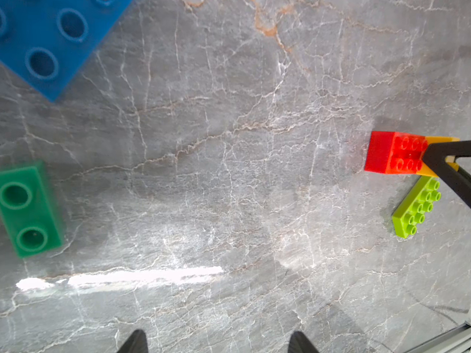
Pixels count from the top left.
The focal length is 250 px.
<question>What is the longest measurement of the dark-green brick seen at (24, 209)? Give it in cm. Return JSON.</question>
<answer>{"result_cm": 3.0}</answer>
